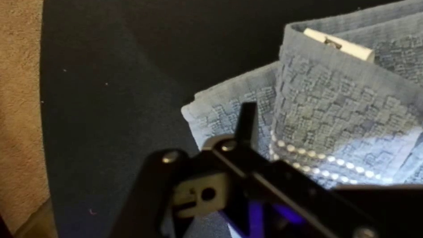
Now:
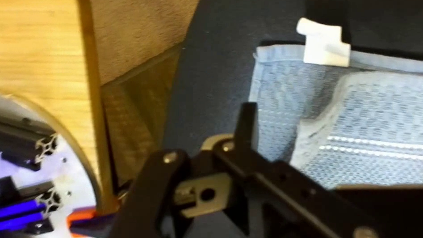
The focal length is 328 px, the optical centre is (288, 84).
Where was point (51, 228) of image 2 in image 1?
out of view
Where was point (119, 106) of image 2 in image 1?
hidden
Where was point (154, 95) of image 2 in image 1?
hidden
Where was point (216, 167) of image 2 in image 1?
on the gripper
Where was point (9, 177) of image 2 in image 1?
out of view
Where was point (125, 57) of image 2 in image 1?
hidden
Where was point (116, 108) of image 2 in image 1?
hidden
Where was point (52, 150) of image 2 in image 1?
out of view
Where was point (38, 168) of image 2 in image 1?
out of view
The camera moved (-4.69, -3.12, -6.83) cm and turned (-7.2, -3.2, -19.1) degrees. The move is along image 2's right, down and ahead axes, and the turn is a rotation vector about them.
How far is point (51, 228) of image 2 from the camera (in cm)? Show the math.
Same point in image 1: out of view, so can't triangulate
Estimated depth ≈ 37.3 cm
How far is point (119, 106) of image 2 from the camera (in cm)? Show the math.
Same point in image 1: hidden, so can't triangulate
Estimated depth ≈ 117.2 cm
